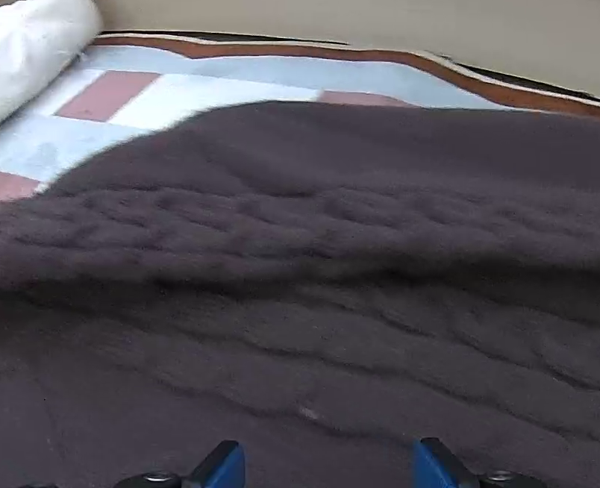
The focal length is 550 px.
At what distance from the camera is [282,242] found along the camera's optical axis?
0.692ft

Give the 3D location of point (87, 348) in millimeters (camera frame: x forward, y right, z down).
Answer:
(217, -89, 41)

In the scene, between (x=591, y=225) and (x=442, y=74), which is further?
(x=442, y=74)

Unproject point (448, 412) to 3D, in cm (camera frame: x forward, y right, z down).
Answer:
(17.8, 5.1, 5.6)

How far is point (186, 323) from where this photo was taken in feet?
0.699

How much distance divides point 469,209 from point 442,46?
5.56 inches

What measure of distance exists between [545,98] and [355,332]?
196 millimetres

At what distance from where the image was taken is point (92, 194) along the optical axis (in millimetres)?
235

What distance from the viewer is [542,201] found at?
218 millimetres

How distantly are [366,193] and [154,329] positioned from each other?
102 millimetres

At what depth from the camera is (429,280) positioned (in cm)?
20.5

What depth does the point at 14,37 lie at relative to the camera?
0.408 meters

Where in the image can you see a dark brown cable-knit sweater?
[412,288]

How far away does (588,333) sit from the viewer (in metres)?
0.182

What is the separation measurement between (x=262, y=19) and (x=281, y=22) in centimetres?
1.5

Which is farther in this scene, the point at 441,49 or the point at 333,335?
the point at 441,49

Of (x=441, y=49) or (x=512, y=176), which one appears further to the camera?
(x=441, y=49)

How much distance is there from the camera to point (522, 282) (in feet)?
0.637
